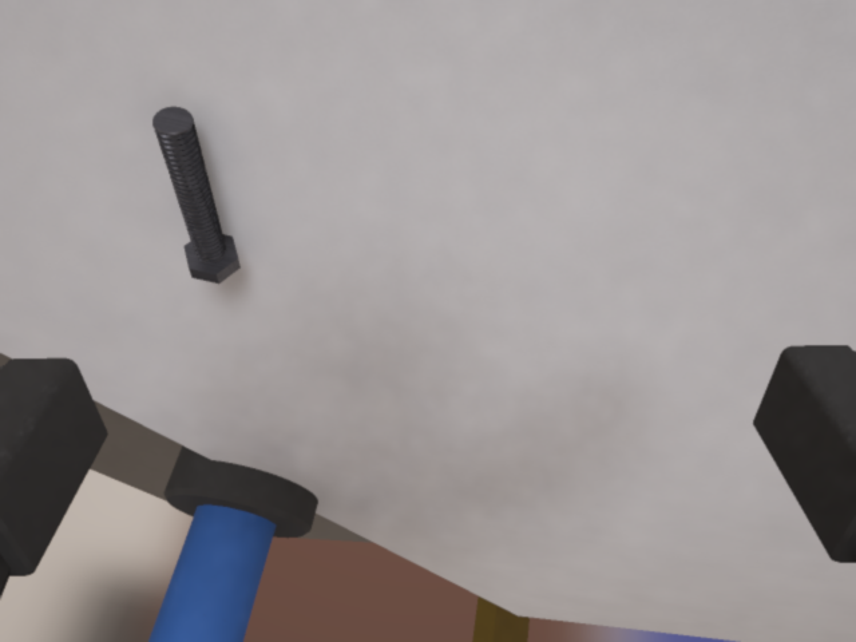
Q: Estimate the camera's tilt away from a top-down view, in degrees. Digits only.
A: 59
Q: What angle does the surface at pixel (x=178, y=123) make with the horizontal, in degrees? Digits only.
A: 90
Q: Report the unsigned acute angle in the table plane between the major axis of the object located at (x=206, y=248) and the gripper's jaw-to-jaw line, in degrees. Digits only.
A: 82
